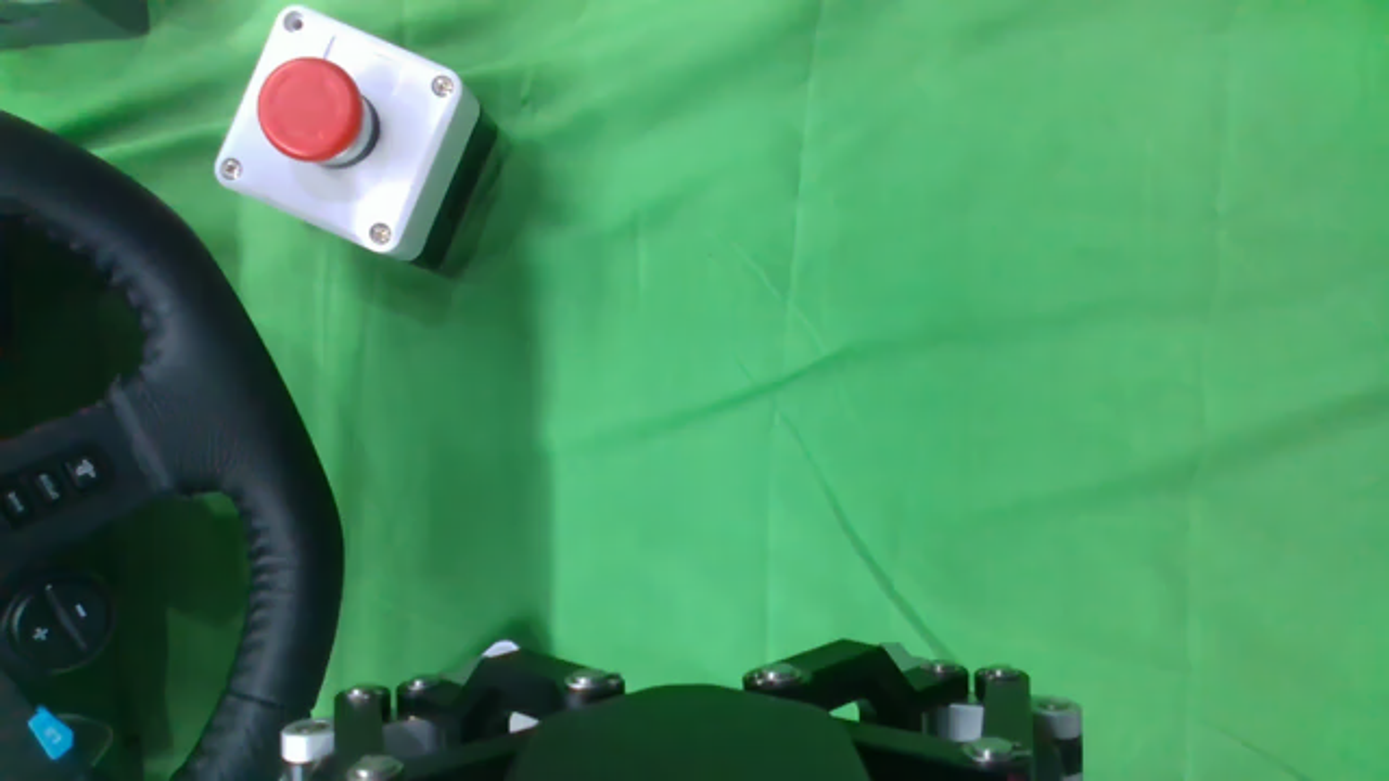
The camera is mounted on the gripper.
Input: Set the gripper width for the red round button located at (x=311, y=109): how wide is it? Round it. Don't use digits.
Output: Three centimetres.
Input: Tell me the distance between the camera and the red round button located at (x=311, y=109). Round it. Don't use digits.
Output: Thirty-three centimetres.
